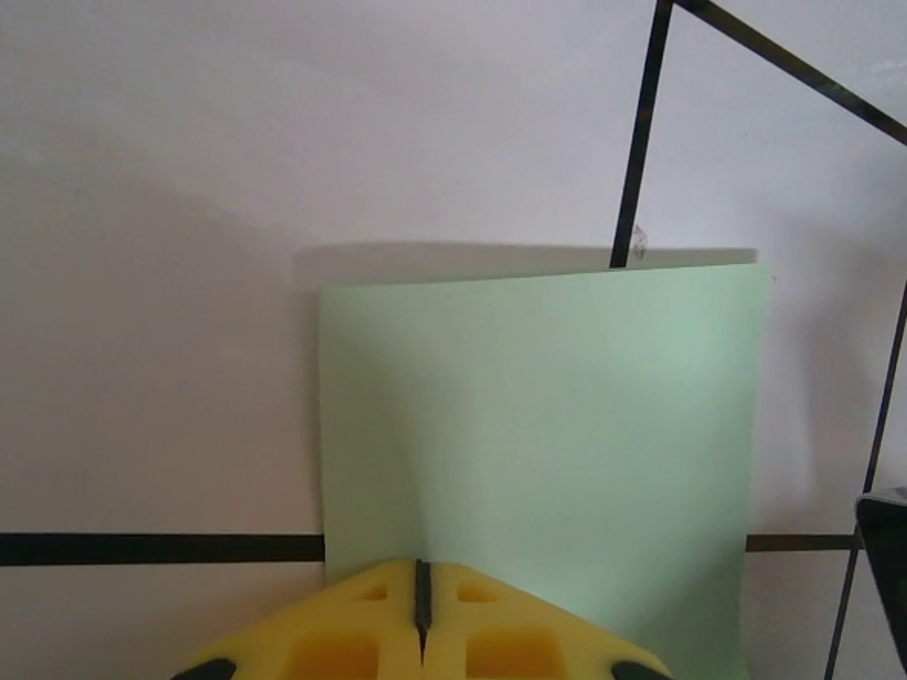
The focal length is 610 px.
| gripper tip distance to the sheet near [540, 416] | 0.034 m |
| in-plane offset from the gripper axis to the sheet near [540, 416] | 0.020 m to the right / 0.020 m up |
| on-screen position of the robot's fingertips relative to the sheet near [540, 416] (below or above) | below |
